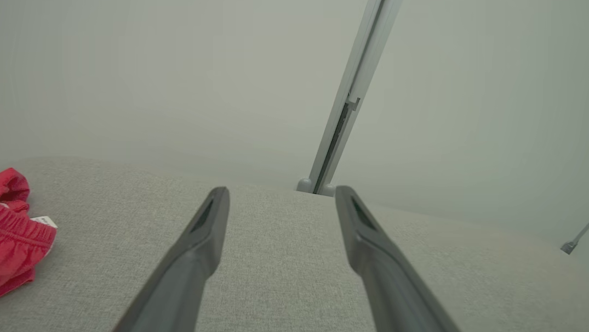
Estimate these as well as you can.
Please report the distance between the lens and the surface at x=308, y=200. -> 45.6 centimeters.
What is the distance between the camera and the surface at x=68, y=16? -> 56.9 centimeters.
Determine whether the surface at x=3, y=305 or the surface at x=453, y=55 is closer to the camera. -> The surface at x=3, y=305.
